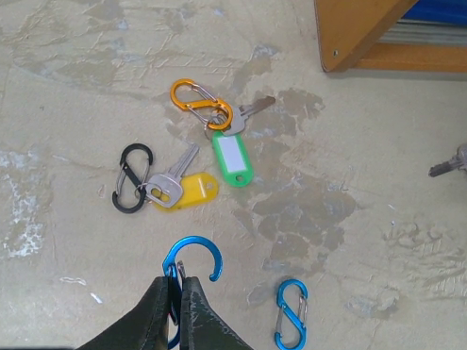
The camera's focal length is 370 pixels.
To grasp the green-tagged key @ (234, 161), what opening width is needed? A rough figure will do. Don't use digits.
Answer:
twenty-two millimetres
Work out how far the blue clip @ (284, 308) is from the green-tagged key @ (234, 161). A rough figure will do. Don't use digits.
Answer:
one hundred ten millimetres
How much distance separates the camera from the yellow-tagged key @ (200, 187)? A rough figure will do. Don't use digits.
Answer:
two hundred sixty-five millimetres
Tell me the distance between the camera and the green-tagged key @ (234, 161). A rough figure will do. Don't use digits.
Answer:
two hundred sixty-six millimetres
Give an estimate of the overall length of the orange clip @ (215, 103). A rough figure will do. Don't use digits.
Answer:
fifty-two millimetres
